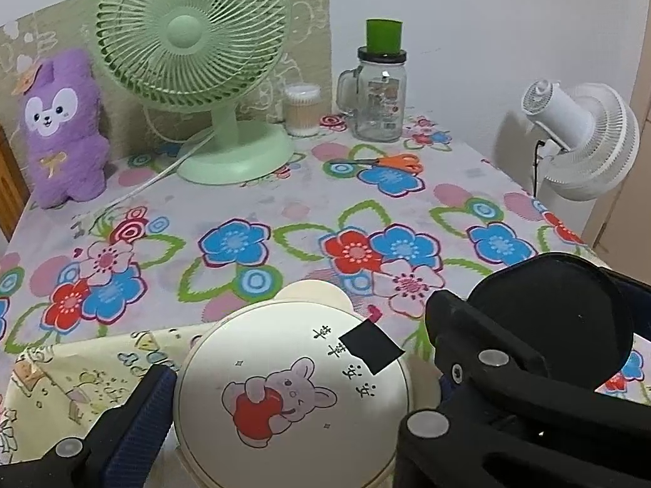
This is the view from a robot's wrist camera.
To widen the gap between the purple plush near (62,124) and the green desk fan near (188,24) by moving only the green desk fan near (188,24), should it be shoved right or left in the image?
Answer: right
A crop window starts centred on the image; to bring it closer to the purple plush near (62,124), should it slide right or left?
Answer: left
